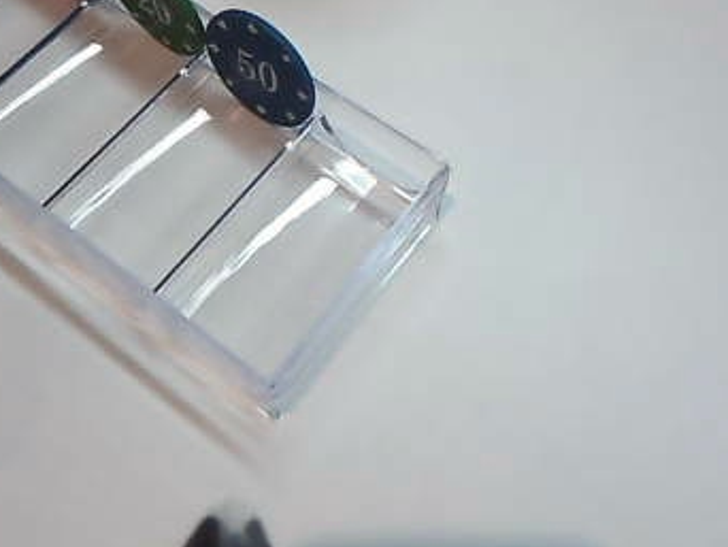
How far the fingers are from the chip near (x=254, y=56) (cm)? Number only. 18.0
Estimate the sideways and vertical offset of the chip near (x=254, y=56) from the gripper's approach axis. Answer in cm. left by 1.3 and down by 3.6
